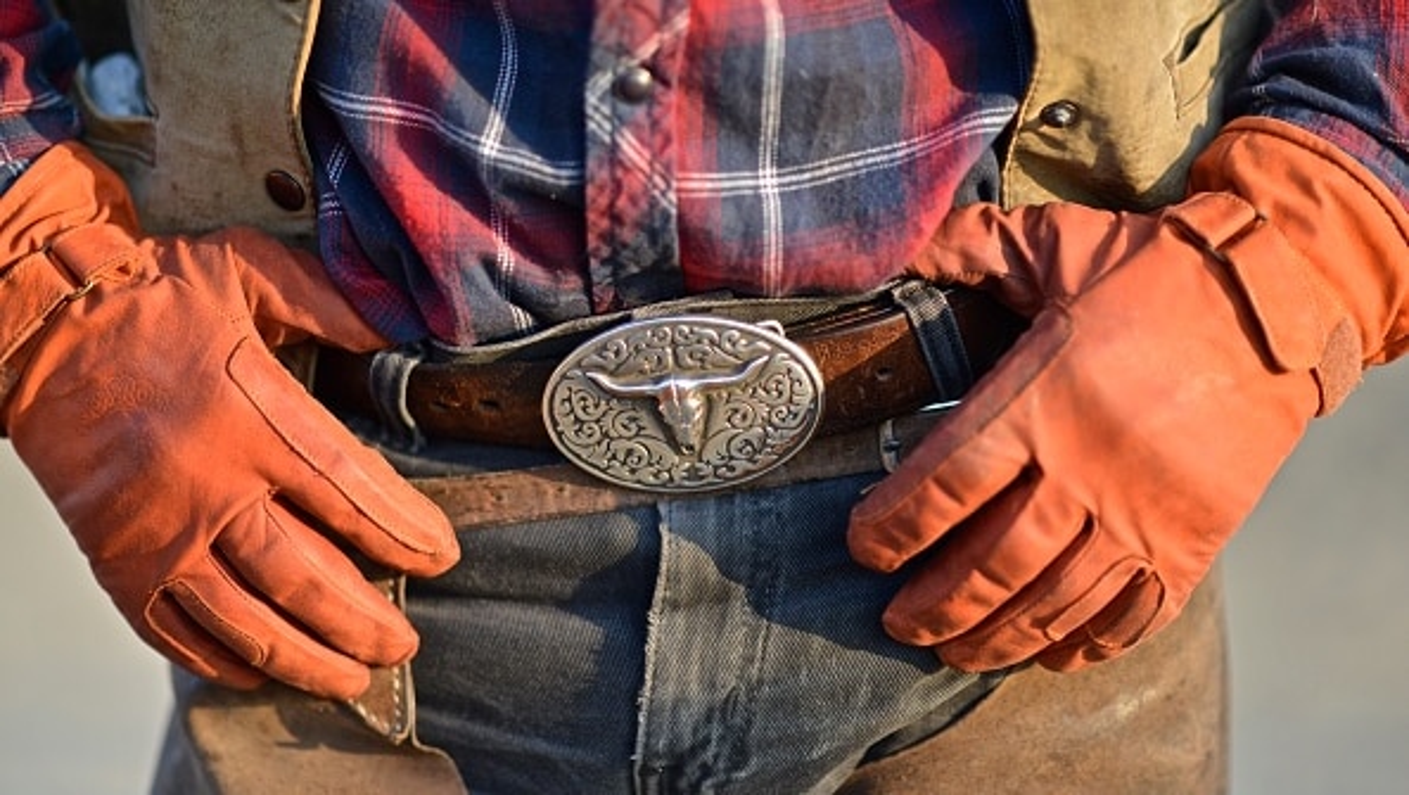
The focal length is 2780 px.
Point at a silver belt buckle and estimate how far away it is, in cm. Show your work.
Location: (684, 402)
Edge pixels: (544, 414), (821, 392)
Size in the image = √((821 - 544)² + (414 - 392)²) = 278 px
Real size ≈ 9.5 cm
Depth = focal length · real size / size in the image = 2780 · 9.5 / 278 = 95.0 cm
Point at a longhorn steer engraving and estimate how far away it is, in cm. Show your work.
Location: (679, 397)
Edge pixels: (587, 376), (767, 361)
Size in the image = √((767 - 587)² + (376 - 361)²) = 181 px
Real size ≈ 6.2 cm
Depth = focal length · real size / size in the image = 2780 · 6.2 / 181 = 95.2 cm
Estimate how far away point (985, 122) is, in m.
0.946
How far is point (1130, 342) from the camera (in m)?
0.918
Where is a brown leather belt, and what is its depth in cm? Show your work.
Location: (840, 354)
Edge pixels: (328, 404), (1018, 333)
Size in the image = √((1018 - 328)² + (404 - 333)²) = 694 px
Real size ≈ 24.2 cm
Depth = focal length · real size / size in the image = 2780 · 24.2 / 694 = 96.9 cm
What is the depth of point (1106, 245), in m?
0.943
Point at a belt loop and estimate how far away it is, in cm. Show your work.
Location: (935, 335)
Edge pixels: (912, 281), (961, 395)
Size in the image = √((961 - 912)² + (395 - 281)²) = 124 px
Real size ≈ 4.3 cm
Depth = focal length · real size / size in the image = 2780 · 4.3 / 124 = 96.4 cm
